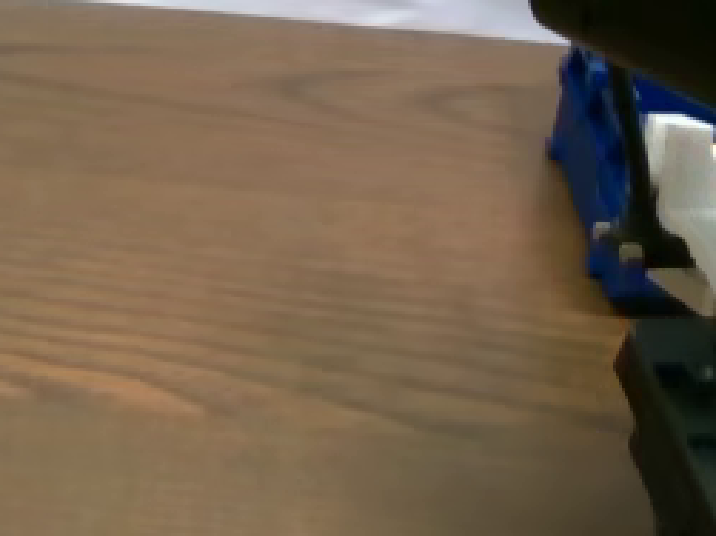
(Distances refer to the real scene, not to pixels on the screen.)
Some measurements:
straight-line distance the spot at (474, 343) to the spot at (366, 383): 5.0 centimeters.
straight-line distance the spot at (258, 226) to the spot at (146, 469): 14.3 centimeters.
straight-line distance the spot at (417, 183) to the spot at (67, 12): 28.0 centimeters.
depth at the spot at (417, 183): 45.9 centimeters.
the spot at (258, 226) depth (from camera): 41.8 centimeters.
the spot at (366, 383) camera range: 34.6 centimeters.
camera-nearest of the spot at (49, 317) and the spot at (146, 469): The spot at (146, 469).
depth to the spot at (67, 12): 58.1 centimeters.
